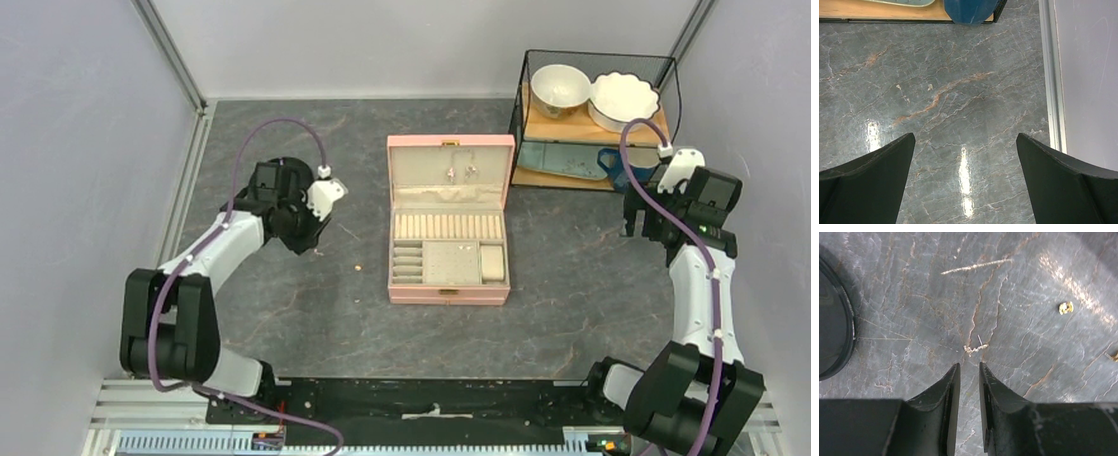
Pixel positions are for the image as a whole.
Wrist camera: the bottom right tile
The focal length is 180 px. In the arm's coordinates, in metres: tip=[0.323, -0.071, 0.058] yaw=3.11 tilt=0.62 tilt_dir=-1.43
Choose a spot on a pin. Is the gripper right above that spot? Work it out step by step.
Pin: at (978, 347)
Where the gripper would land: (975, 349)
Error right in the image: about 0.004 m
Error up in the image: about 0.003 m
Image right, in the arm's axes = (cos(yaw), sin(yaw)) = (cos(3.11), sin(3.11)) = (-1.000, 0.032)
Image up, in the arm's axes = (-sin(yaw), cos(yaw)) = (-0.032, -1.000)
Move = error right * image right + error up * image up = 0.004 * (-1.000, 0.032) + 0.003 * (-0.032, -1.000) = (-0.004, -0.003) m
New position = tip + move = (0.323, -0.071) + (-0.004, -0.003) = (0.319, -0.074) m
Distance to move = sqrt((-0.004)^2 + (-0.003)^2) = 0.005 m
Lined up (within 0.02 m)? 0.005 < 0.02, so yes
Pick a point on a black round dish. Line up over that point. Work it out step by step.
Black round dish: at (831, 325)
Where the gripper would land: (975, 349)
Error right in the image: about -0.152 m
Error up in the image: about 0.026 m
Image right, in the arm's axes = (cos(yaw), sin(yaw)) = (cos(3.11), sin(3.11)) = (-1.000, 0.032)
Image up, in the arm's axes = (-sin(yaw), cos(yaw)) = (-0.032, -1.000)
Move = error right * image right + error up * image up = -0.152 * (-1.000, 0.032) + 0.026 * (-0.032, -1.000) = (0.151, -0.031) m
New position = tip + move = (0.323, -0.071) + (0.151, -0.031) = (0.474, -0.102) m
Distance to move = sqrt(0.151^2 + (-0.031)^2) = 0.154 m
Lined up to begin with (within 0.02 m)? 0.154 >= 0.02, so no
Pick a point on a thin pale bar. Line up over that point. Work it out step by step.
Thin pale bar: at (978, 266)
Where the gripper would land: (975, 349)
Error right in the image: about 0.003 m
Error up in the image: about 0.083 m
Image right, in the arm's axes = (cos(yaw), sin(yaw)) = (cos(3.11), sin(3.11)) = (-1.000, 0.032)
Image up, in the arm's axes = (-sin(yaw), cos(yaw)) = (-0.032, -1.000)
Move = error right * image right + error up * image up = 0.003 * (-1.000, 0.032) + 0.083 * (-0.032, -1.000) = (-0.006, -0.083) m
New position = tip + move = (0.323, -0.071) + (-0.006, -0.083) = (0.317, -0.154) m
Distance to move = sqrt((-0.006)^2 + (-0.083)^2) = 0.083 m
Lined up to begin with (within 0.02 m)? 0.083 >= 0.02, so no
